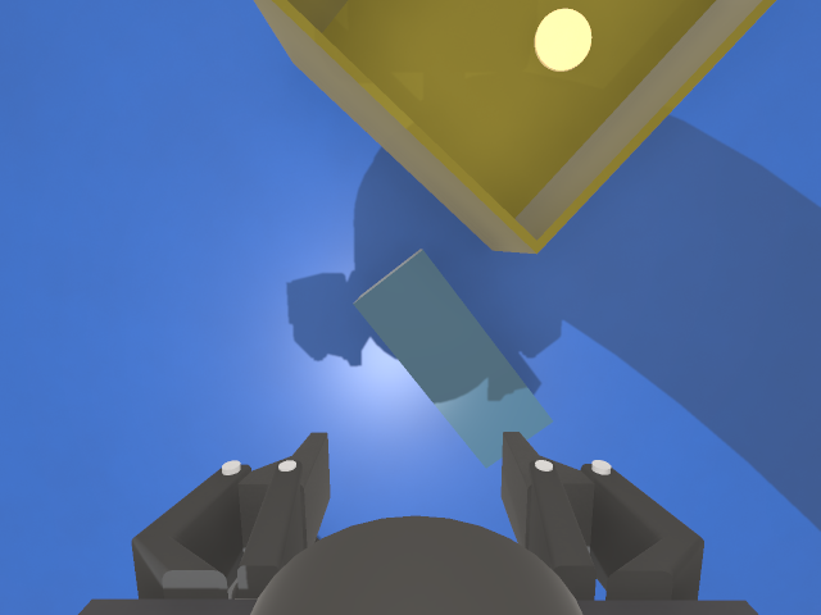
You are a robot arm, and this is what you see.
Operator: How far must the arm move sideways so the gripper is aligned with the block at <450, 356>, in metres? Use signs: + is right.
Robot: +0.016
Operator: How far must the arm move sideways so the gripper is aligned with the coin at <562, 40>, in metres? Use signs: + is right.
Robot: +0.067
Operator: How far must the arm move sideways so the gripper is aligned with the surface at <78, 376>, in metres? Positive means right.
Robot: -0.178
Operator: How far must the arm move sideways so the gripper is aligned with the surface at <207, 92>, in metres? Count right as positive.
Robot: -0.099
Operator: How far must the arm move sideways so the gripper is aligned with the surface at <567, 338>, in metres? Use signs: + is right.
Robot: +0.081
